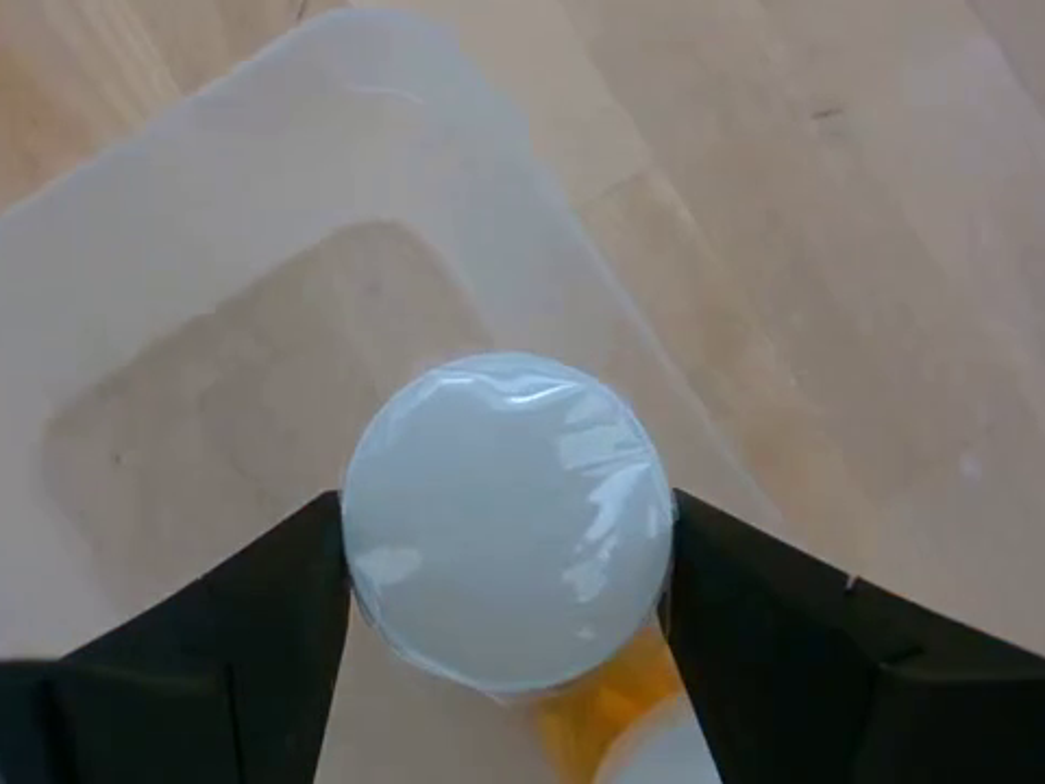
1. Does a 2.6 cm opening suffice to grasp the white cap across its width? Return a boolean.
False
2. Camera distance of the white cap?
~8.8 cm
